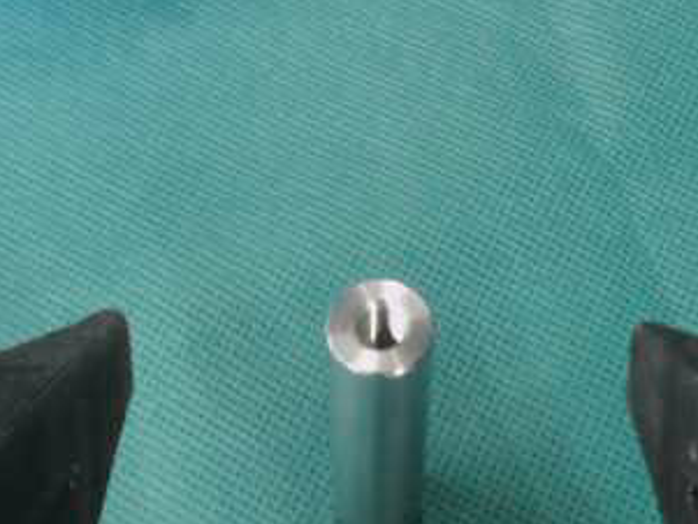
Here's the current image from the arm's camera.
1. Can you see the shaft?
yep
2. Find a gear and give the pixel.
I can't answer that: there isn't a gear in the photo.
